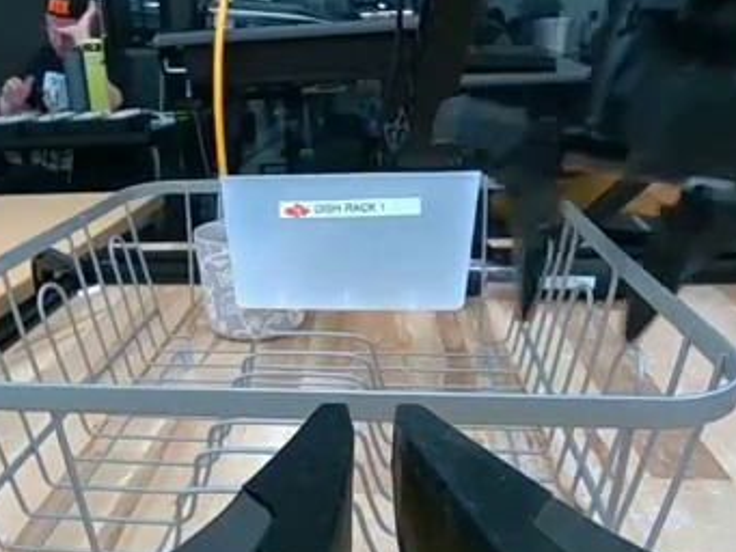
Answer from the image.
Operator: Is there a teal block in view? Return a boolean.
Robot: False
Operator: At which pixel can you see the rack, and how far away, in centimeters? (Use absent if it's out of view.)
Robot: (303, 356), 58 cm
